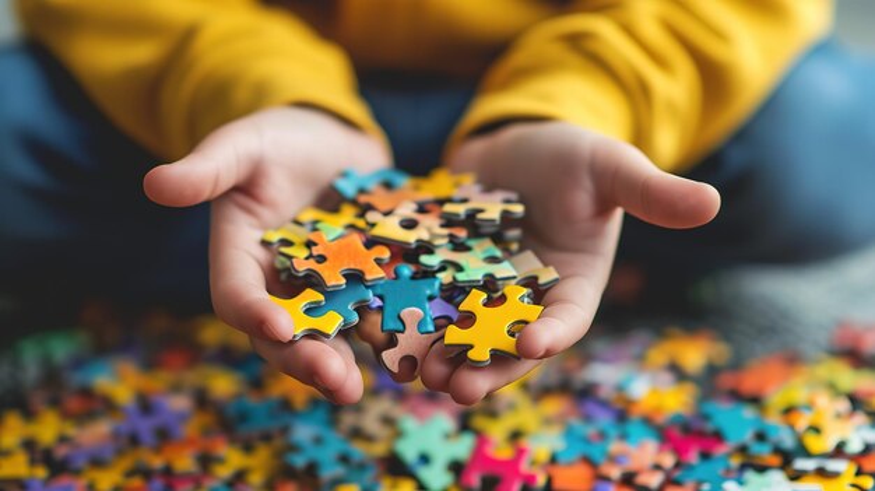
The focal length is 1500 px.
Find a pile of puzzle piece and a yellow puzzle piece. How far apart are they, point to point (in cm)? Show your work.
Pile of puzzle piece: pixel (413, 265), depth ≈ 40.0 cm
Yellow puzzle piece: pixel (492, 323), depth ≈ 36.8 cm
Gap in the image plane ≈ 2.4 cm
Depth gap = 40.0 - 36.8 = 3.2 cm
Total distance = √(gap in the image plane² + depth gap²) = √(2.4² + 3.2²) = 4.0 cm
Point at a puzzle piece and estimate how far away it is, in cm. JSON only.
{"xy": [413, 227], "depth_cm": 41.5}
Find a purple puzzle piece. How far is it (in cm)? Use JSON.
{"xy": [151, 421], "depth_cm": 45.8}
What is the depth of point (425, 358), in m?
0.367
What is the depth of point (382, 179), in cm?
43.9
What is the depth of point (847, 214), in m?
0.526
